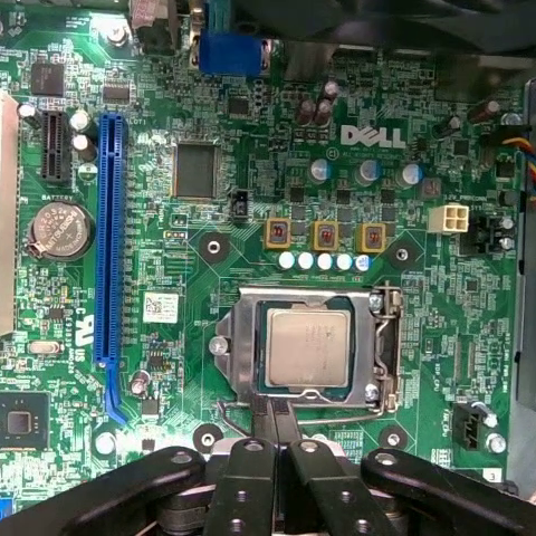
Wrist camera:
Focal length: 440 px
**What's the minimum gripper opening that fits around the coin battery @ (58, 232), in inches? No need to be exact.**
About 1 in.

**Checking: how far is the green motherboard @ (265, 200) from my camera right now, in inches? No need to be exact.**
Depth: 7 in.

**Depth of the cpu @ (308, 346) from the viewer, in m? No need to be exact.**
Somewhere near 0.17 m.

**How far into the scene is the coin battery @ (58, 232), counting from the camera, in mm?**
It's about 161 mm away.

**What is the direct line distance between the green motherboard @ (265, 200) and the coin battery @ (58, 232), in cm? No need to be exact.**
That's roughly 8 cm.

